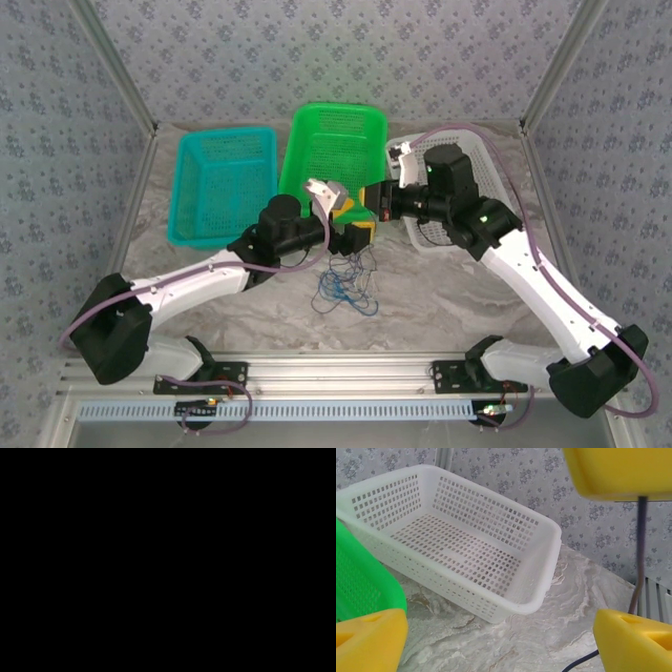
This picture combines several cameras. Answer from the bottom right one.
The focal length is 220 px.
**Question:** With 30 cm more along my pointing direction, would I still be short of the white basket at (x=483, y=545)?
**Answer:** yes

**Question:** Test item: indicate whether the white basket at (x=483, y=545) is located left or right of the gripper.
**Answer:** left

